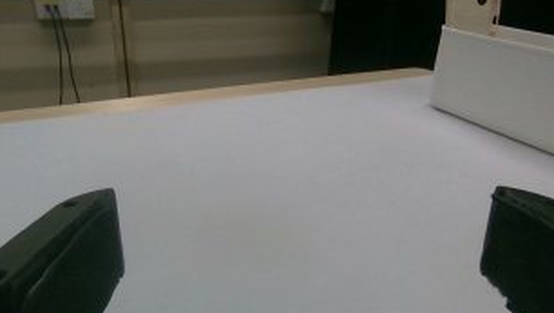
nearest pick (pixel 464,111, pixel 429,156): Pixel 429,156.
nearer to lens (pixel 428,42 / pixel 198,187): Pixel 198,187.
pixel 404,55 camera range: 57.8 in.
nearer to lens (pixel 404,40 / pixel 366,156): Pixel 366,156.
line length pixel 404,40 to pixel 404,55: 2.0 in.
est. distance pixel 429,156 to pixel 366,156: 2.5 in.
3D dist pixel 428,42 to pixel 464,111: 39.9 in.
